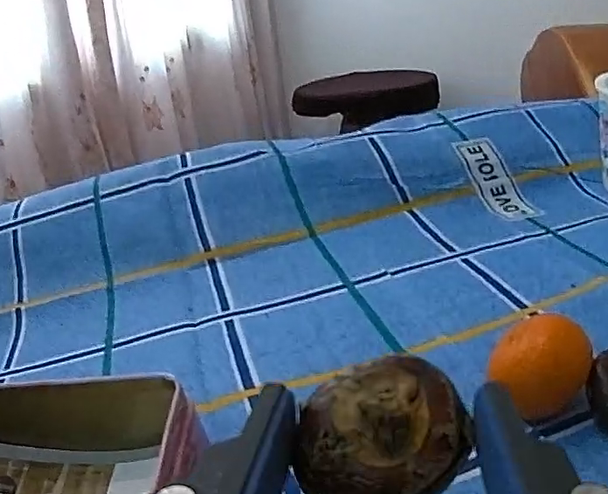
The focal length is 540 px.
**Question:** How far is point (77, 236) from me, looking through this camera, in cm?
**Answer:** 39.4 cm

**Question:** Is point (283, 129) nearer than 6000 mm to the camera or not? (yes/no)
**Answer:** Yes

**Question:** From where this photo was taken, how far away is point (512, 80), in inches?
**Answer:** 88.8 in

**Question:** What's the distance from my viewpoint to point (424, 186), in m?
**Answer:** 0.410 m

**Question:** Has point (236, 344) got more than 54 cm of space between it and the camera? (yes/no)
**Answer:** No

